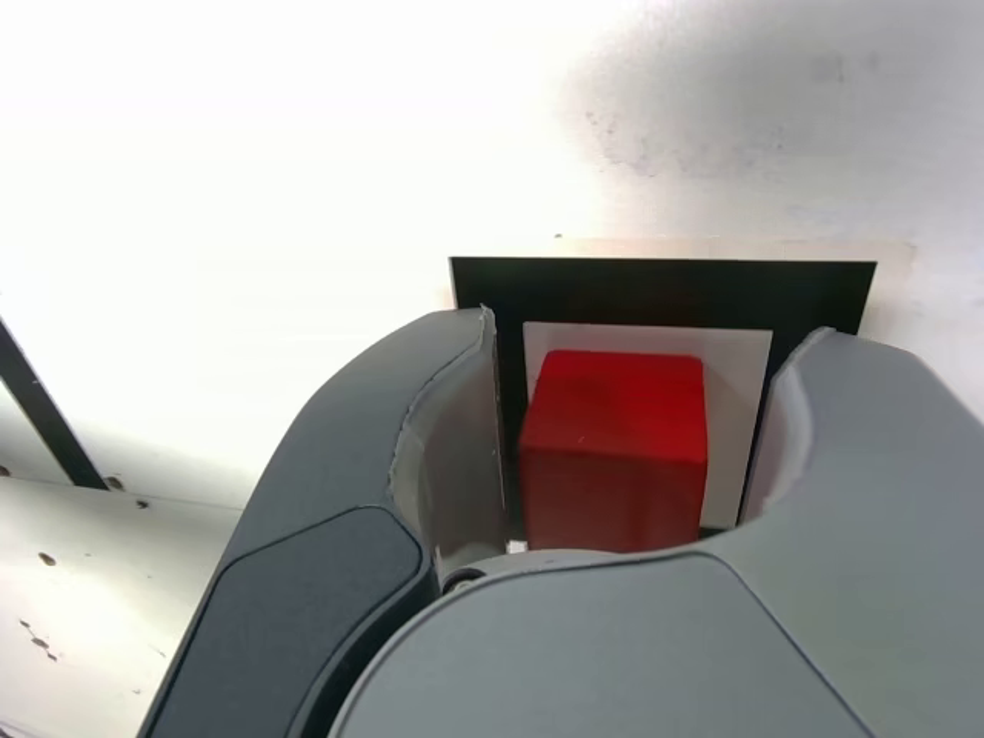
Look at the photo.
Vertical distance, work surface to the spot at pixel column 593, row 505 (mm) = 42
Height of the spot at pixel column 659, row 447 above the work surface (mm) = 36
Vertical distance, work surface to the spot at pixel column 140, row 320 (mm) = 0
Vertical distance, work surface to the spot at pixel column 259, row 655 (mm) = 109
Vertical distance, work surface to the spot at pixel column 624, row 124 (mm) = 0
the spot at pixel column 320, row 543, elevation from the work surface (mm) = 95
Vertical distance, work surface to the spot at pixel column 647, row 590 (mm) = 98
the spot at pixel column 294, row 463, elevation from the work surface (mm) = 83
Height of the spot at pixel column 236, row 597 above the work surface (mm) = 104
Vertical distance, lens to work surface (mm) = 135
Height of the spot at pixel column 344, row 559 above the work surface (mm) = 97
